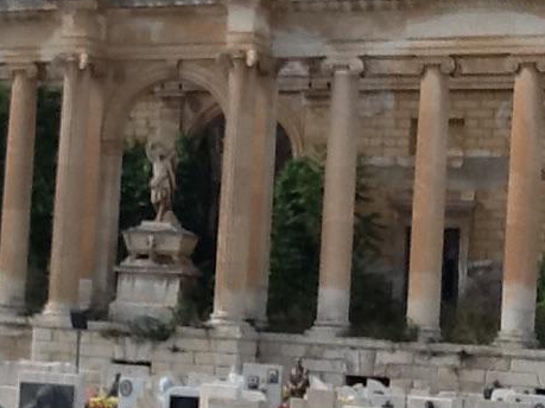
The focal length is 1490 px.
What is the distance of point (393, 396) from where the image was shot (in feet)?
61.6

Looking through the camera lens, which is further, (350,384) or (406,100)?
(406,100)

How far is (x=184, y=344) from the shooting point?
1121 inches

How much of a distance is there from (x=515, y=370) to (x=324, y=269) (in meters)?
4.31

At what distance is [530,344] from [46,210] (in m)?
13.3

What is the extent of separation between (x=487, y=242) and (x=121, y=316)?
1131 cm

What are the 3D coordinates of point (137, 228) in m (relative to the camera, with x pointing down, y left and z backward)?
(0.49, 2.72, -29.88)

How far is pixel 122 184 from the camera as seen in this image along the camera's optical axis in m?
36.5

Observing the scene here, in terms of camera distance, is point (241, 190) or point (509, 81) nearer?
point (241, 190)

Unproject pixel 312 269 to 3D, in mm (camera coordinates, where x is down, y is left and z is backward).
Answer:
(1527, -932, -34601)

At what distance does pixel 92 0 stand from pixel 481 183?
1183cm

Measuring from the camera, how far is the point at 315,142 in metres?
37.5

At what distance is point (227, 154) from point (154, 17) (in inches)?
133

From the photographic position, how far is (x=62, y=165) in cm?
3056

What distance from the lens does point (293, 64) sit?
103 feet

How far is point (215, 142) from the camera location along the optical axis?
40374mm

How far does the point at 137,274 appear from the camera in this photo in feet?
97.1

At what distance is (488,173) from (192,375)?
44.7 ft

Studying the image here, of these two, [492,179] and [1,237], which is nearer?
[1,237]

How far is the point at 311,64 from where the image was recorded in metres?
30.2

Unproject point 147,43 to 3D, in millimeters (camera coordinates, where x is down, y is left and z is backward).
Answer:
(-3301, 2558, -30595)
